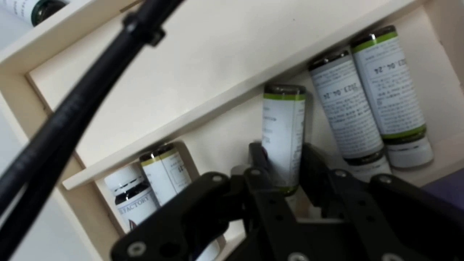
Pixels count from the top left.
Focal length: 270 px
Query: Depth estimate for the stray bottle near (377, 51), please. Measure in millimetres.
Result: 149 millimeters
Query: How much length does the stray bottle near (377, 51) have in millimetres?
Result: 84 millimeters
